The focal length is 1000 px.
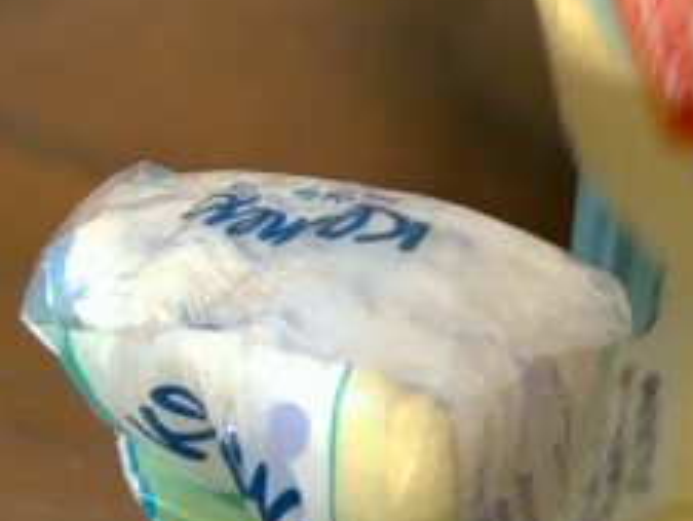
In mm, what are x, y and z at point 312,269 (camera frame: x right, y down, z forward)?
(-3, 1, 87)

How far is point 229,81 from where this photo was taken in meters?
0.192

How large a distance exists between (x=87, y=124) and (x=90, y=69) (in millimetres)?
11

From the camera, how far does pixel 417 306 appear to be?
0.081 m

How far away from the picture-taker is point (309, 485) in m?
0.073

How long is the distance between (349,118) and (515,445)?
122mm

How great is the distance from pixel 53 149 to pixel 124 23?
2.8 centimetres

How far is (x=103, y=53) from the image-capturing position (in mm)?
194

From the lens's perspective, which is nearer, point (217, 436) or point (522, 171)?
point (217, 436)

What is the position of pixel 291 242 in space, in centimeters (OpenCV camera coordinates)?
(-0.5, -0.2, 9.1)

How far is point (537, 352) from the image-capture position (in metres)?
0.079

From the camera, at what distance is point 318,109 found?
191mm

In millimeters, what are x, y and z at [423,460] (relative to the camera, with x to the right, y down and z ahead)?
(5, 14, 70)

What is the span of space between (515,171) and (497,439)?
0.394ft

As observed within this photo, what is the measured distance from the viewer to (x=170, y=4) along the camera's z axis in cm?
19.5

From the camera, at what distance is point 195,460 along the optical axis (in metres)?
0.091

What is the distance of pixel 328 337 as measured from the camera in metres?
0.078
